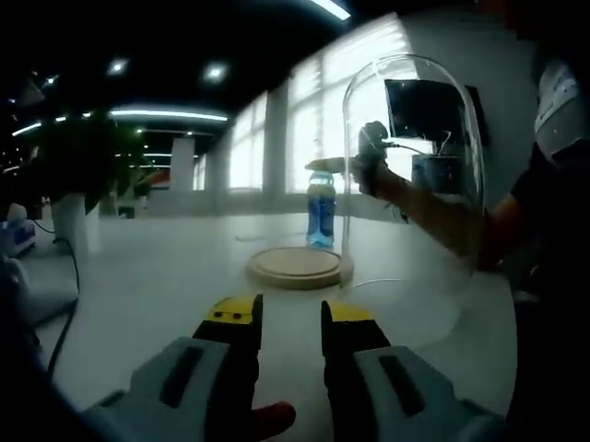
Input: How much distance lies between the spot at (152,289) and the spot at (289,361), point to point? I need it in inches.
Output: 9 inches
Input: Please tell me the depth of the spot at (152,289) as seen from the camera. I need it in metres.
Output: 0.21 metres
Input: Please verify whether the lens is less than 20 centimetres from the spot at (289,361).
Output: Yes
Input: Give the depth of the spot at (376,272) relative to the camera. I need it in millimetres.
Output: 326 millimetres
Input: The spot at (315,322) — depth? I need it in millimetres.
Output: 184 millimetres
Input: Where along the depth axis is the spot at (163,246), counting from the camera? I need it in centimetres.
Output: 45 centimetres
